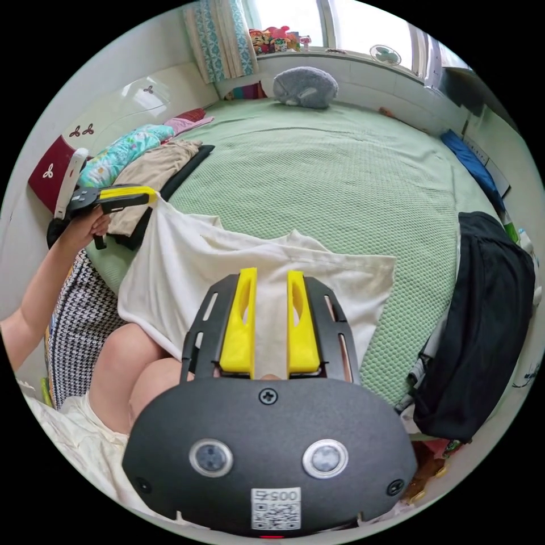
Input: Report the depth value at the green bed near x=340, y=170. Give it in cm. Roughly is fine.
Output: About 29 centimetres from the camera.
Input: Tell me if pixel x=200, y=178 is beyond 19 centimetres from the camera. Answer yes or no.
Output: Yes
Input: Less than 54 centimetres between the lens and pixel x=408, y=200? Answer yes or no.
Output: Yes
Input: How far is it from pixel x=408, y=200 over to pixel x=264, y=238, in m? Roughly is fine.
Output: That's roughly 0.30 metres.
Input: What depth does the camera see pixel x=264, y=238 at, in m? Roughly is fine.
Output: About 0.24 metres from the camera.
